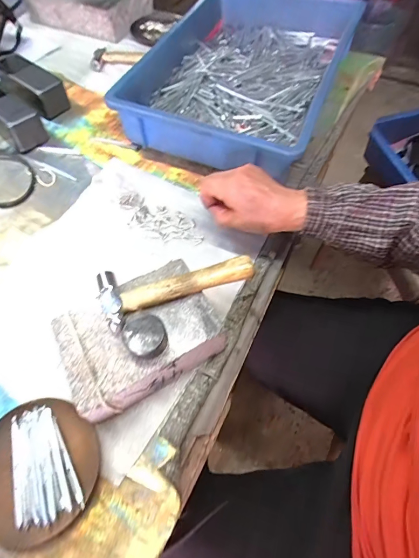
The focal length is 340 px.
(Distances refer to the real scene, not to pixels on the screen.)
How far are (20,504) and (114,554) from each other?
0.303ft

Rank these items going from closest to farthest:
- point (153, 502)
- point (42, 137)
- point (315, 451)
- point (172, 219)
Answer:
point (153, 502) < point (172, 219) < point (42, 137) < point (315, 451)

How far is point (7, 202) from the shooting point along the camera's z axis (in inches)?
19.04

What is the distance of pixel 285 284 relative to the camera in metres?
1.094

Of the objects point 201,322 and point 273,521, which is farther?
point 273,521

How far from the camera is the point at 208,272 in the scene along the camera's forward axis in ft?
1.105

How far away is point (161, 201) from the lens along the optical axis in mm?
481

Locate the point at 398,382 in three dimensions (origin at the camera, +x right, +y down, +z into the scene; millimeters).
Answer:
(181, 99, 330)

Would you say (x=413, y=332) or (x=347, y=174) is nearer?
(x=413, y=332)

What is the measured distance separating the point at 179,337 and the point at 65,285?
18.8 cm

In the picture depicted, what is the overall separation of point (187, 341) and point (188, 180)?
0.286 meters

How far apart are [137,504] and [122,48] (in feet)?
2.602

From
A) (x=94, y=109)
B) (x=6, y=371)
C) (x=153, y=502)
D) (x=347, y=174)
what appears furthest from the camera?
(x=347, y=174)

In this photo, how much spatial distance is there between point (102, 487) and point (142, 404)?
3.08 inches

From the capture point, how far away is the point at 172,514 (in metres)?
0.297

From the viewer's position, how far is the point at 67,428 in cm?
32.6

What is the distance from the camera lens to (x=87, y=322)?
12.95 inches

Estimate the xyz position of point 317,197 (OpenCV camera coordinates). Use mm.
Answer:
(115, -87, 365)

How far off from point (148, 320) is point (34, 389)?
151 millimetres

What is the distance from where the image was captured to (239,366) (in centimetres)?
38.0

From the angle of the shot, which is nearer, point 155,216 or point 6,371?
point 6,371

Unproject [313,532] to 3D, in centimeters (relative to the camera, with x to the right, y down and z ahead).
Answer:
(11.0, 27.0, 36.5)

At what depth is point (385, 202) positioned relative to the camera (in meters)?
0.353
